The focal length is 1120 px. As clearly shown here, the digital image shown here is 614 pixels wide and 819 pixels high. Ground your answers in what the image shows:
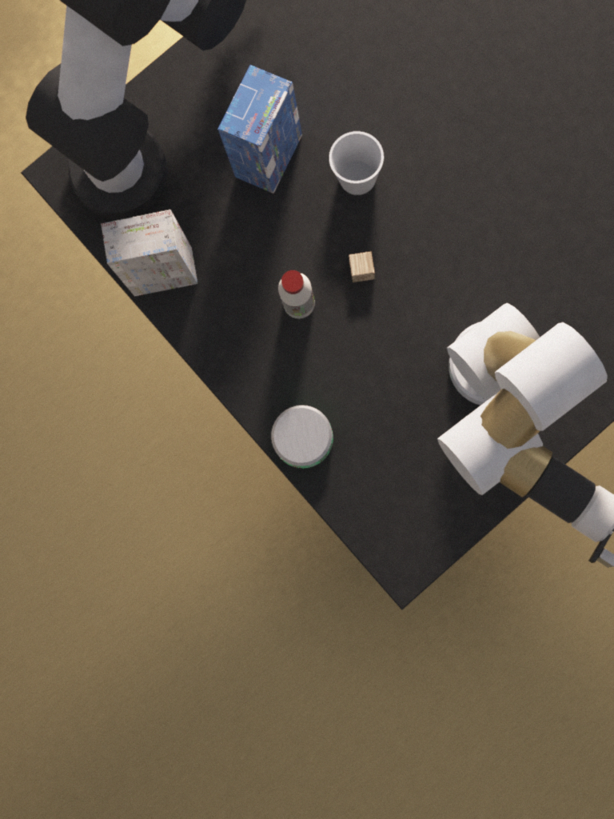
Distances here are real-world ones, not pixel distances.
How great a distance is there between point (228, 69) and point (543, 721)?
1462mm

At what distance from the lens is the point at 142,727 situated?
2393 millimetres

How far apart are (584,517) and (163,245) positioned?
643 mm

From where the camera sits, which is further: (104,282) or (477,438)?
(104,282)

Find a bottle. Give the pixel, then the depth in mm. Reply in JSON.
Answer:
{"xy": [296, 294], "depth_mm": 1525}

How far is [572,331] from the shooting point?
131.0 cm

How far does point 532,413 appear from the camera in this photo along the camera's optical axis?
1.316 metres

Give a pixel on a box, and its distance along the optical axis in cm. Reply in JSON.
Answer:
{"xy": [261, 129], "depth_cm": 148.8}

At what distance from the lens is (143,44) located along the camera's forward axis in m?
2.655

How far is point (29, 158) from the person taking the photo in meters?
2.627

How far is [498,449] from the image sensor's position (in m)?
1.370

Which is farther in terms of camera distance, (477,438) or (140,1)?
(477,438)

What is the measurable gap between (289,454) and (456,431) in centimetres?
26.7

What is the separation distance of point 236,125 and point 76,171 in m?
0.291

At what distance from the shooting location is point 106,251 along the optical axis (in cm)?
148.6

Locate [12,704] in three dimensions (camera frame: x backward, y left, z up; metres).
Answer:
(-2.421, 0.636, -0.636)

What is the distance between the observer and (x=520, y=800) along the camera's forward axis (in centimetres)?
231.5

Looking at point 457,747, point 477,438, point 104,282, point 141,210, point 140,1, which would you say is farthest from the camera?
point 104,282

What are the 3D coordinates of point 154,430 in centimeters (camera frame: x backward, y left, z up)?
(-249.9, 33.9, -4.7)
